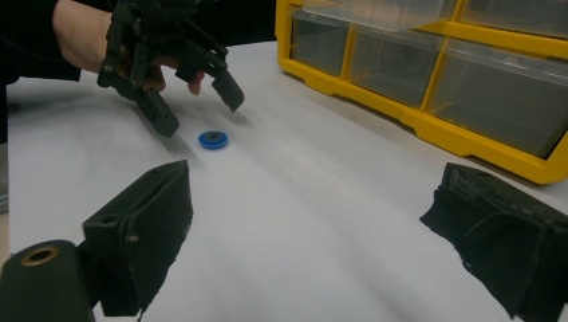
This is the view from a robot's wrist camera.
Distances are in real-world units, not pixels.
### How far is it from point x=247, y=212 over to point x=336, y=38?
~0.283 m.

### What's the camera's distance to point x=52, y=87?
~0.392 m.

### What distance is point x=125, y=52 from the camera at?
~0.262 m.

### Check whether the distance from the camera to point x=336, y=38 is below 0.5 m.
Yes.

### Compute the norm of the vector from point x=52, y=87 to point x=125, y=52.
~0.214 m.

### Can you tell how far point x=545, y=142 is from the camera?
~0.252 m.

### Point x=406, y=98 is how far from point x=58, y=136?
~0.382 m.

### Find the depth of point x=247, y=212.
~0.221 m.

